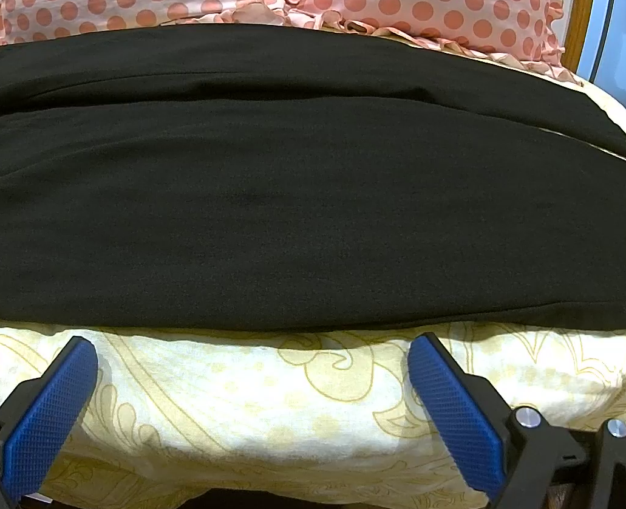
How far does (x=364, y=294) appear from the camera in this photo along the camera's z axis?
123mm

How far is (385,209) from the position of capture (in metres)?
0.152

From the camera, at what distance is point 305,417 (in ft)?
0.342

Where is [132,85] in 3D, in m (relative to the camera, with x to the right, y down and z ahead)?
(-0.116, -0.111, 0.208)

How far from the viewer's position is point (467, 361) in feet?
0.391

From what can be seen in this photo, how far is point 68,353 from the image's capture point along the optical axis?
3.46 inches

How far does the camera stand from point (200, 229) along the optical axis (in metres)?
0.138

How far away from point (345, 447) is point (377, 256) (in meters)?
0.067

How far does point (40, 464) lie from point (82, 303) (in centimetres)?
6.6

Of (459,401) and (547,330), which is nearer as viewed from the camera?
(459,401)

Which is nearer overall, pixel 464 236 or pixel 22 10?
pixel 464 236

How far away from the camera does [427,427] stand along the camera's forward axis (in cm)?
10.6

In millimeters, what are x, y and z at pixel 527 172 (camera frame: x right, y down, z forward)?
(121, -43, 182)

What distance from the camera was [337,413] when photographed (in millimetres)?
106

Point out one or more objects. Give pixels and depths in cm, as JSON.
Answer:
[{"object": "pale yellow patterned bedspread", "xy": [254, 403], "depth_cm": 10.5}]

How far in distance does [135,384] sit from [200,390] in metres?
0.021

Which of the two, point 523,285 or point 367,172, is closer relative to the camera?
point 523,285

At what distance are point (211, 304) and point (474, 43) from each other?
0.482 m
